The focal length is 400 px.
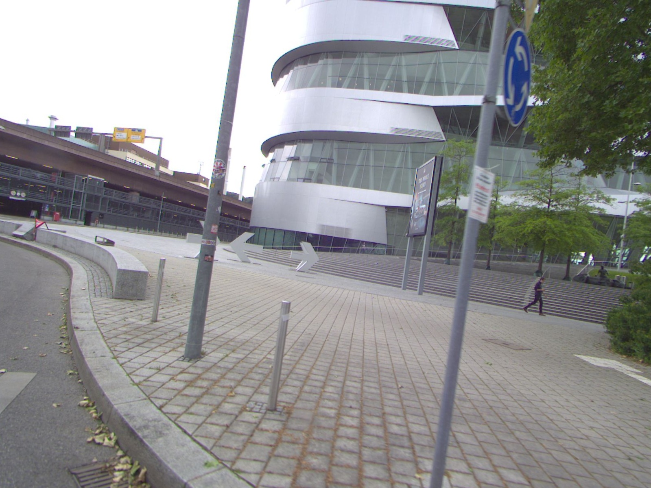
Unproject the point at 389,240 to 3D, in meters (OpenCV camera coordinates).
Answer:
(10.23, -0.47, 63.24)

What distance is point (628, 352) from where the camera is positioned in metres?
9.02

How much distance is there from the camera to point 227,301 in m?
8.81

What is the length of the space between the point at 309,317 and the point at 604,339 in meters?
9.05

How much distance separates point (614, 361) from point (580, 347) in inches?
49.7

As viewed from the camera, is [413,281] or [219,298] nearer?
[219,298]

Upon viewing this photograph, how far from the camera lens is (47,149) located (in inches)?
2452

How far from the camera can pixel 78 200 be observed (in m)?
64.1

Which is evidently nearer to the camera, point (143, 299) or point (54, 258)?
point (143, 299)

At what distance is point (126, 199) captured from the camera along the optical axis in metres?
81.4

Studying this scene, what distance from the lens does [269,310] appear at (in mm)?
8444

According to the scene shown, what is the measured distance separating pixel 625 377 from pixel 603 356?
1.95 meters

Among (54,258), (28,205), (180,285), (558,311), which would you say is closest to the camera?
(180,285)

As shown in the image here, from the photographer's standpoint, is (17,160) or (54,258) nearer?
(54,258)

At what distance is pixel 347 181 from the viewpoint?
63229mm

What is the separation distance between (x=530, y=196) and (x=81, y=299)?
34.4 metres

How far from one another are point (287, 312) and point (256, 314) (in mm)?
873

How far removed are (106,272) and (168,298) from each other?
295 cm

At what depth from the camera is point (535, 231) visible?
101 ft

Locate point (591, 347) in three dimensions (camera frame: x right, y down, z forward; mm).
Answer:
(6653, 2475, 9721)

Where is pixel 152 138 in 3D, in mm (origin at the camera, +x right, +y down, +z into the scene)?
(-33906, -19968, 81042)

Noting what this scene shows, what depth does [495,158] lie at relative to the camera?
2.38 meters

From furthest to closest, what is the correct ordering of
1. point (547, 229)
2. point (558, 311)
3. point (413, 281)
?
point (547, 229) > point (413, 281) > point (558, 311)
